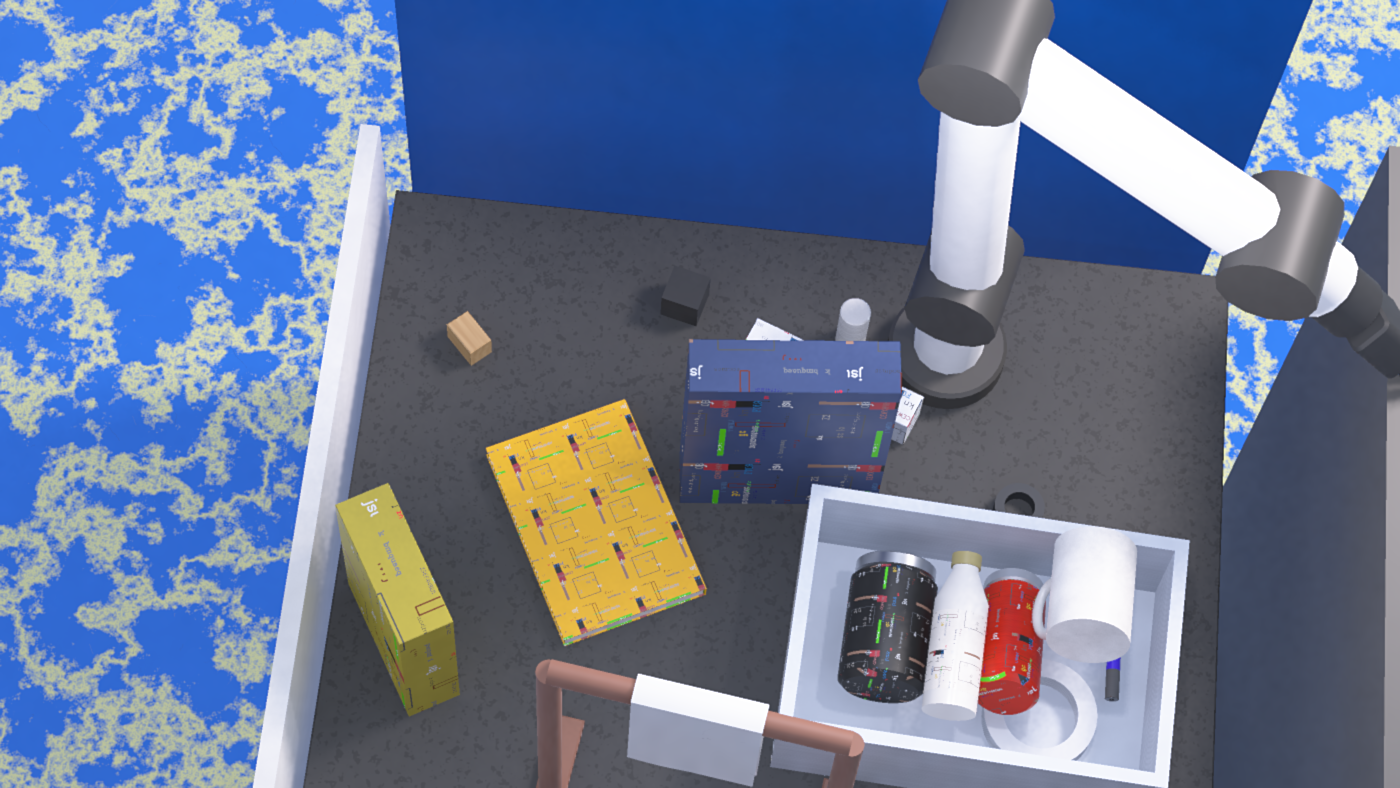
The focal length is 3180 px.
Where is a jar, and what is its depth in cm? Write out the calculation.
Position in the image: (888, 627)
Edge pixels: (877, 701), (898, 551)
Apparent size = √((898 - 877)² + (701 - 551)²) = 151 px
True size ≈ 15.1 cm
Depth = focal length · true size / apparent size = 3180 · 15.1 / 151 = 318.0 cm
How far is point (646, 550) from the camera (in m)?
3.256
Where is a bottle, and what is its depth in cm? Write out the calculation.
Position in the image: (956, 642)
Edge pixels: (947, 719), (967, 551)
Apparent size = √((967 - 947)² + (719 - 551)²) = 169 px
True size ≈ 17.1 cm
Depth = focal length · true size / apparent size = 3180 · 17.1 / 169 = 321.8 cm
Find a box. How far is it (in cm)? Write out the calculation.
Position in the image: (786, 418)
Edge pixels: (682, 421), (894, 423)
Apparent size = √((894 - 682)² + (423 - 421)²) = 212 px
True size ≈ 20.8 cm
Depth = focal length · true size / apparent size = 3180 · 20.8 / 212 = 312.0 cm
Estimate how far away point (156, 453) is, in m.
4.158
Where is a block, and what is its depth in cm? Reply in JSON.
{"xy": [685, 295], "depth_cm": 335.2}
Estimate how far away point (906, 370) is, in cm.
333.3
